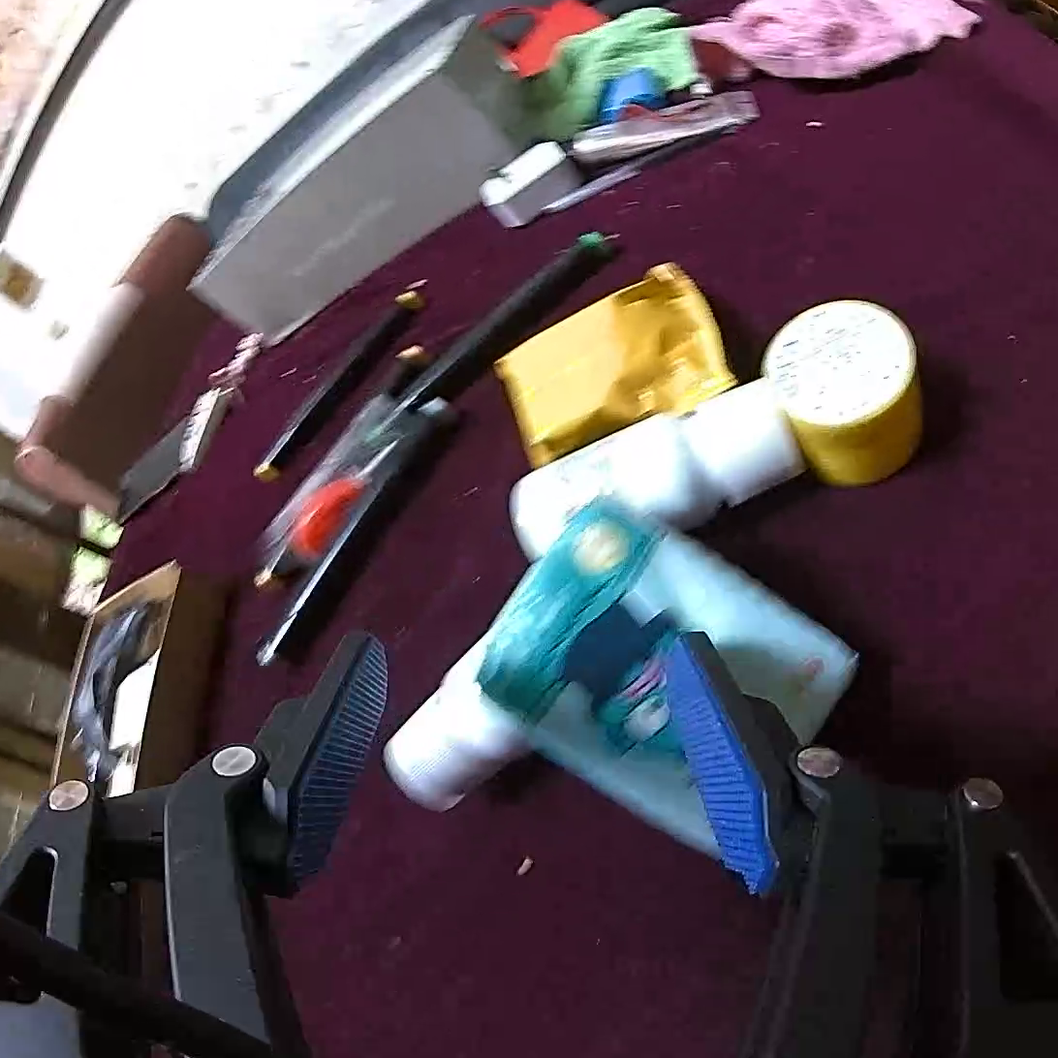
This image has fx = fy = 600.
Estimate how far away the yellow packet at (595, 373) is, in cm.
20.1
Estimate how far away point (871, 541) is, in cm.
13.5
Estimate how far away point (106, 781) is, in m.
0.304
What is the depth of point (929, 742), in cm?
10.3
